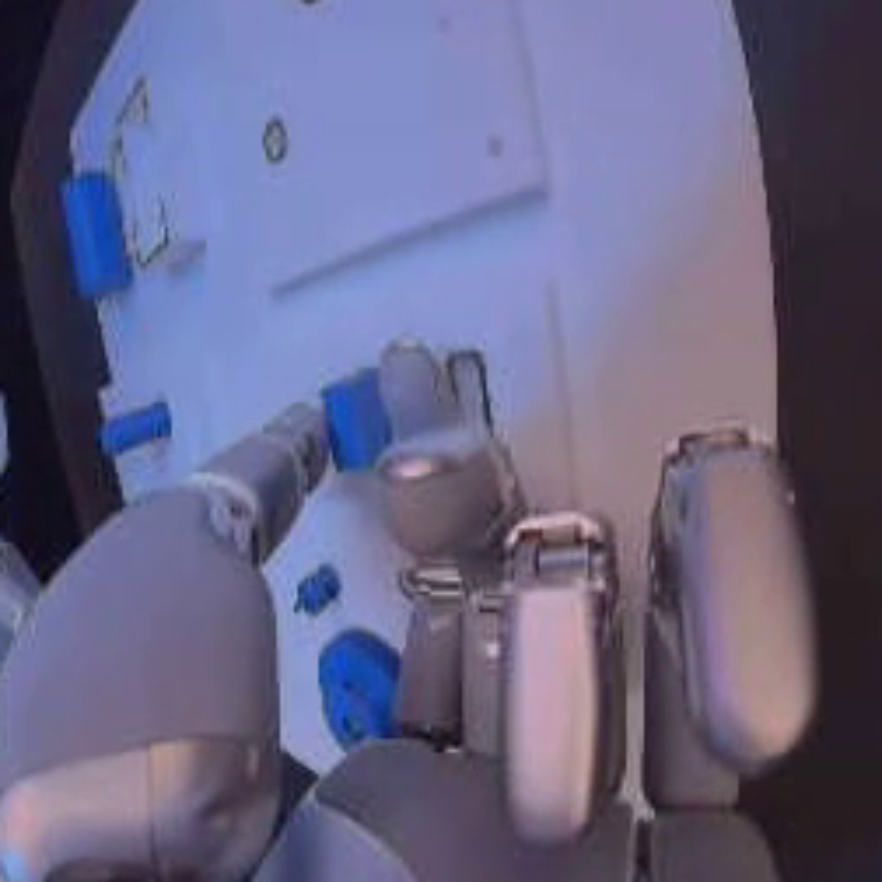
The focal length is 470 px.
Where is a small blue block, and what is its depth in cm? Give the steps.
Location: (92, 208)
Endpoints: (84, 173), (108, 297)
Size in pixels = sqrt((108 - 84)^2 + (297 - 173)^2) = 126 px
Physical size ≈ 6.5 cm
Depth = focal length * physical size / size in pixels = 470 * 6.5 / 126 = 24.2 cm
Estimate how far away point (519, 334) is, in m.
0.12
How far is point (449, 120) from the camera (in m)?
0.11
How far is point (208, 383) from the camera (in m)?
0.23
